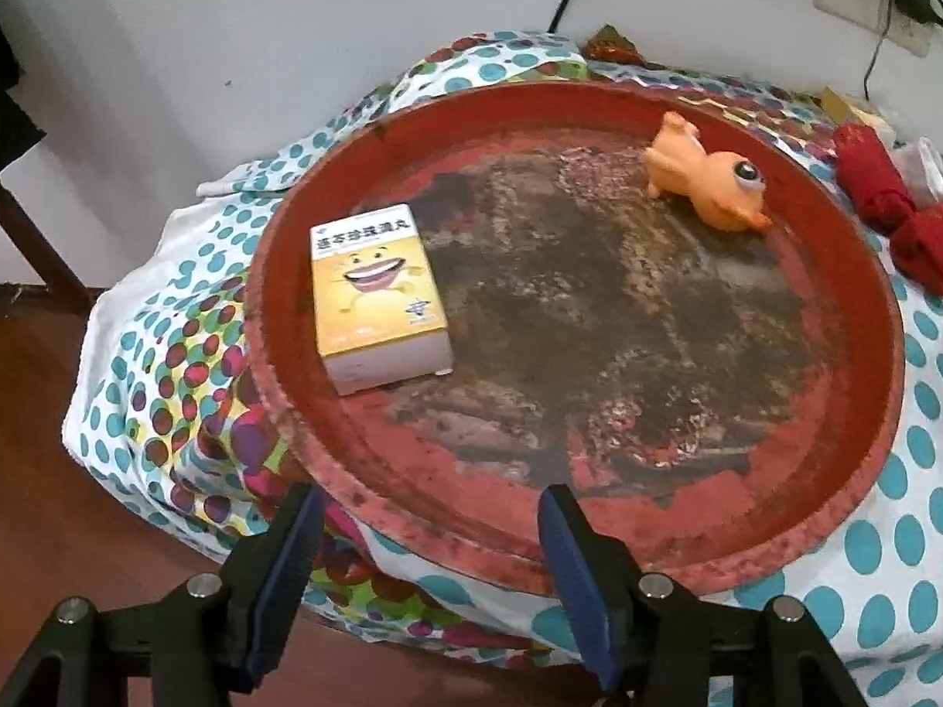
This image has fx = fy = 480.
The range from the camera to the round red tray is 0.178 m.
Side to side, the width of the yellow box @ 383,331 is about 0.050 m.
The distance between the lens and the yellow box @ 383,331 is 0.181 m.
